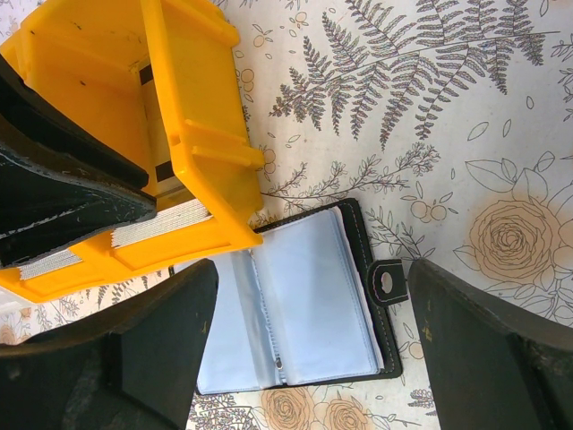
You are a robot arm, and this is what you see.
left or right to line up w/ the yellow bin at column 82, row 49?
left

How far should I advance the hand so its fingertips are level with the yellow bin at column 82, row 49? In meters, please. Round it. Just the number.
0.18

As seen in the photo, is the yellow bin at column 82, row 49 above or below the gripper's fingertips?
above

